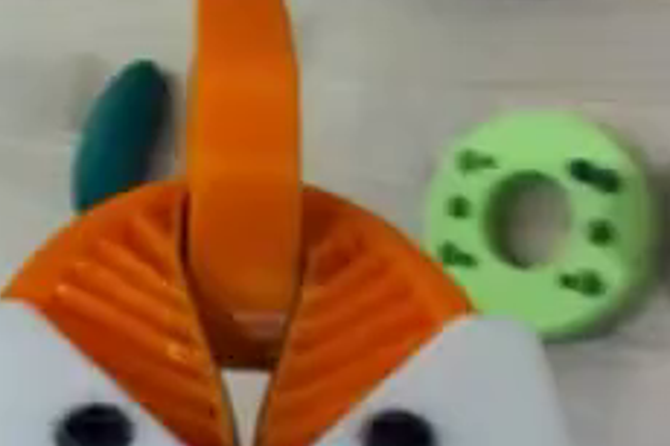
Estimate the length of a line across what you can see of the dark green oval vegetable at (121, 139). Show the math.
Physical span ≈ 3.8 cm
Opposite edges: (85, 128), (155, 149)
Span in pixels = √((155 - 85)² + (149 - 128)²) = 73 px
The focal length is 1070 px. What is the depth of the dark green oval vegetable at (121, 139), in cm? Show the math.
Distance from the camera = focal length × physical span / span in pixels = 1070 × 3.8 / 73 = 55.7 cm
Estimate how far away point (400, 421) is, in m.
0.134
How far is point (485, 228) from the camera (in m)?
0.418
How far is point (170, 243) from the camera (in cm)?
16.8
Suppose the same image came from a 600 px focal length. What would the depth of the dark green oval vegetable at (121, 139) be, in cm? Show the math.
Distance from the camera = focal length × physical span / span in pixels = 600 × 3.8 / 73 = 31.2 cm
